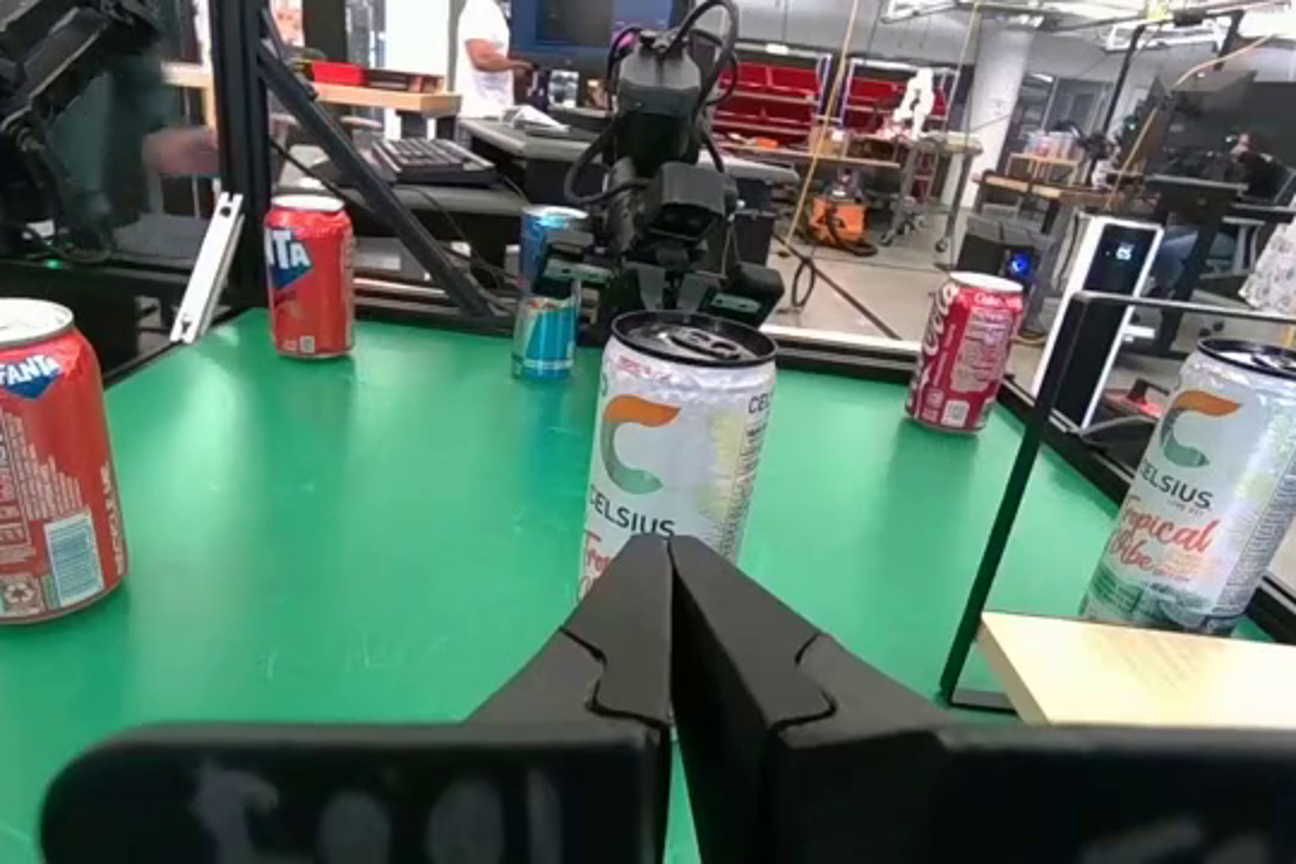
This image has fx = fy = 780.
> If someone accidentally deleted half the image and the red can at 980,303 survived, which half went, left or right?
left
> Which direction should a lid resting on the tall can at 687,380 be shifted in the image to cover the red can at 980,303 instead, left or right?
right
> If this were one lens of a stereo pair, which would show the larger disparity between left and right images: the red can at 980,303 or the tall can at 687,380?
the tall can
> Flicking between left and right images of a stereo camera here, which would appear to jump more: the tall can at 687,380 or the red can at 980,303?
the tall can
